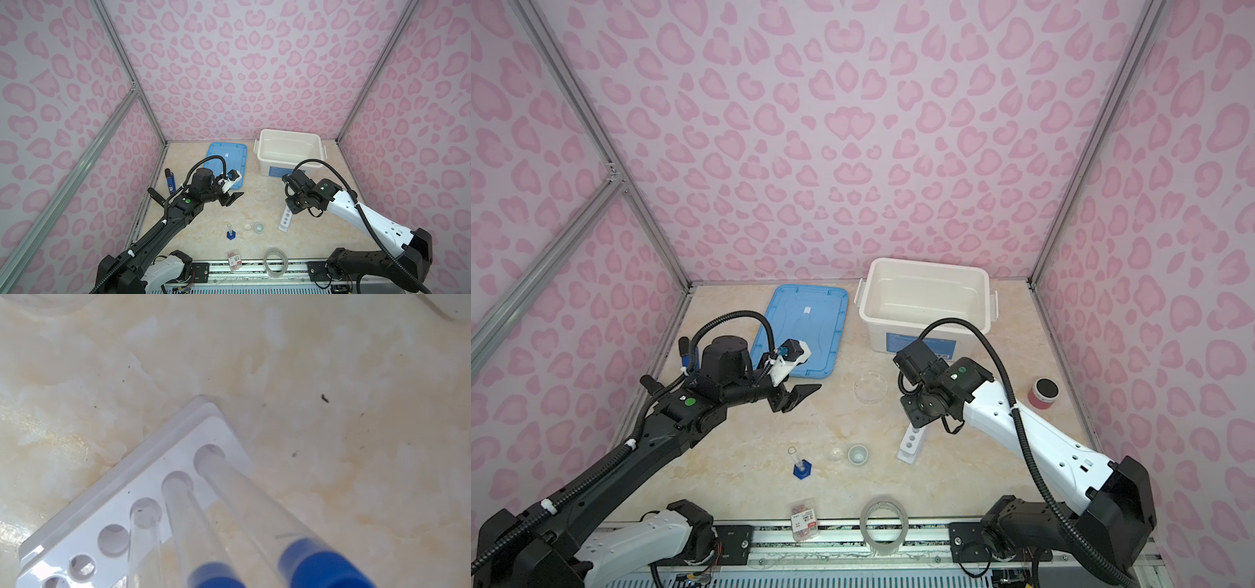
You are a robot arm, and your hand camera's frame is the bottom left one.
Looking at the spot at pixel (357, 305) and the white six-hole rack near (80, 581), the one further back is the spot at pixel (357, 305).
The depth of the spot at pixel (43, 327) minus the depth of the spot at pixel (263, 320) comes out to -0.046 m.
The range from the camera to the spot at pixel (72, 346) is 0.204 m.
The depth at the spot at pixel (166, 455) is 0.181 m.
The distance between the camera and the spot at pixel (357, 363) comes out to 0.268 m.
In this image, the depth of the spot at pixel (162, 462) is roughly 0.181 m.
